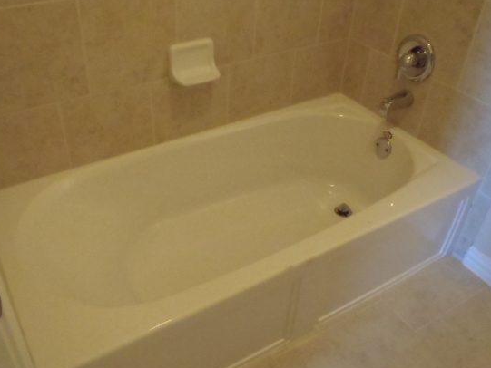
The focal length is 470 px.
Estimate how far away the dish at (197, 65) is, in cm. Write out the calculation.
Edges: (169, 68), (214, 58)
Real size ≈ 15.7 cm
Size in pixels = √((214 − 169)² + (68 − 58)²) = 46 px
Depth = focal length × real size ÷ size in pixels = 470 × 15.7 ÷ 46 = 160.4 cm
